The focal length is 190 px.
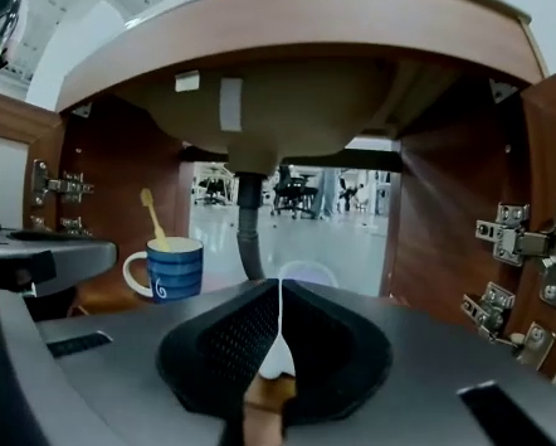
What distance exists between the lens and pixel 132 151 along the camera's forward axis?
0.323m

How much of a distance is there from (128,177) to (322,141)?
1.247ft

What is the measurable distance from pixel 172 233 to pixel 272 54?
1.679 ft

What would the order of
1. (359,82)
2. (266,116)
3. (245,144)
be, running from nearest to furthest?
1. (359,82)
2. (266,116)
3. (245,144)

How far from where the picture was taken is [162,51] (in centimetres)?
9.7

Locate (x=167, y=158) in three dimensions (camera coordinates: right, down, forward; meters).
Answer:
(-0.280, -0.154, 0.425)

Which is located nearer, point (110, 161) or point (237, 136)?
point (237, 136)

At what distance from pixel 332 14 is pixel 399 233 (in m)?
0.395

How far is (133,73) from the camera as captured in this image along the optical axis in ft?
0.347

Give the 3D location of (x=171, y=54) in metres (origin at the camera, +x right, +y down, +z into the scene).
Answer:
(-0.080, -0.118, 0.095)

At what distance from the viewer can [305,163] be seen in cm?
42.9

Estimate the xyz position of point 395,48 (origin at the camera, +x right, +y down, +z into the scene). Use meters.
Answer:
(0.065, -0.092, 0.066)

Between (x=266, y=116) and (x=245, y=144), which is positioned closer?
(x=266, y=116)

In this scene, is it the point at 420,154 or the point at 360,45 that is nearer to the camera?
the point at 360,45

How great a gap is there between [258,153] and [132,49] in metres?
0.189

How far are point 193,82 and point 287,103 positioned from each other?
0.327 feet

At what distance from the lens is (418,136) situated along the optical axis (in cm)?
26.9

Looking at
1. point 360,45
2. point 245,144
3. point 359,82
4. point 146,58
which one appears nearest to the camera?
point 360,45

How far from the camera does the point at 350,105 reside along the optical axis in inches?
6.67

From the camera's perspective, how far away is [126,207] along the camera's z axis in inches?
13.25

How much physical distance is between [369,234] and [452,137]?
5.542 ft

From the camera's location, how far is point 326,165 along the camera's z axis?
420 mm

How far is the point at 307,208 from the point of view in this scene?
2.837 meters
